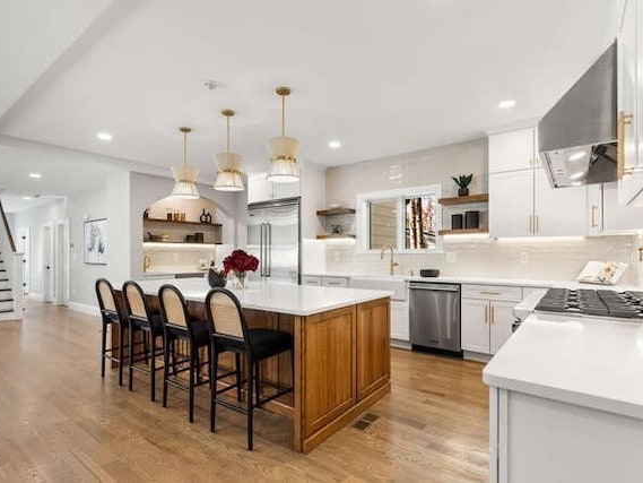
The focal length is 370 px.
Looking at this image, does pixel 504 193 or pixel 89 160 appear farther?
pixel 89 160

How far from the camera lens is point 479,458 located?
221cm

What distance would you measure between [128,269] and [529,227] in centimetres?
588

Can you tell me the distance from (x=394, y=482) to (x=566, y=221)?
316 centimetres

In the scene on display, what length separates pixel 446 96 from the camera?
134 inches

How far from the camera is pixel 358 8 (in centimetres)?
220

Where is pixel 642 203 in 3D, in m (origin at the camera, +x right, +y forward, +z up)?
(1.33, 1.51, 0.16)

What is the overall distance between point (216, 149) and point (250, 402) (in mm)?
3872

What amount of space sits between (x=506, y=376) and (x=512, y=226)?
359 centimetres

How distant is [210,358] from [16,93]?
9.16 feet

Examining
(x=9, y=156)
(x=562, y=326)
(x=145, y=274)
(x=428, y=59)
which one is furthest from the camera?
(x=145, y=274)

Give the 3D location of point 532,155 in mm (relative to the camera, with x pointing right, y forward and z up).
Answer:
(2290, 3979, 929)

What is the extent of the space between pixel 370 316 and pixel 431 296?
5.53 ft

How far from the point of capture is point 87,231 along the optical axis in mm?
7967

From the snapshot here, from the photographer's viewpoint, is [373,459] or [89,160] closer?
[373,459]

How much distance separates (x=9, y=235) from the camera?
7944 mm

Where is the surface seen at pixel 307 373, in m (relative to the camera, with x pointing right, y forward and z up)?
(-0.08, 2.35, -0.84)

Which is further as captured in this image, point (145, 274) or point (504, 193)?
point (145, 274)

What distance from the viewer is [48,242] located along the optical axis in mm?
9862

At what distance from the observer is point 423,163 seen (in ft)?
17.0

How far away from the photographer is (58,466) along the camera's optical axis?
2176 millimetres

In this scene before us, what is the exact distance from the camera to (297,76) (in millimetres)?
3046

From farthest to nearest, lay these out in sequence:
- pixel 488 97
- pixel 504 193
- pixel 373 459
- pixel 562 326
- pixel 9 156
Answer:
pixel 9 156 > pixel 504 193 > pixel 488 97 > pixel 373 459 > pixel 562 326
